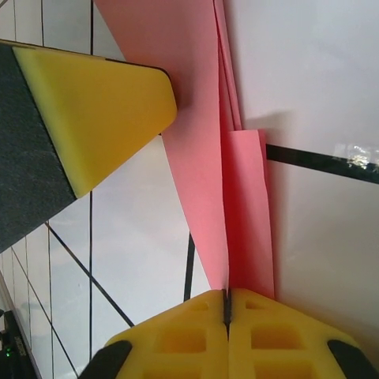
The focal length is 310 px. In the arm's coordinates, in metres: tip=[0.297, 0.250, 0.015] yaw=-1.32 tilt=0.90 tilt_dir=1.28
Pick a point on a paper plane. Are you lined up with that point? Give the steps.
Paper plane: at (205, 117)
Where the gripper would land if lowered vertically: (243, 302)
Offset right in the picture ≈ -0.008 m
Offset up in the picture ≈ 0.058 m
Picture right, in the arm's axes = (cos(yaw), sin(yaw)) = (cos(-1.32), sin(-1.32)) = (0.248, -0.969)
Picture up, in the arm's axes = (-sin(yaw), cos(yaw)) = (0.969, 0.248)
Move = offset right * picture right + offset up * picture up = -0.008 * (0.248, -0.969) + 0.058 * (0.969, 0.248) = (0.054, 0.022) m
Goal = tip + move = (0.297, 0.250) + (0.054, 0.022) = (0.351, 0.272) m
Length of the move = sqrt(0.054^2 + 0.022^2) = 0.058 m
Lined up (within 0.02 m)? 0.058 >= 0.02, so no
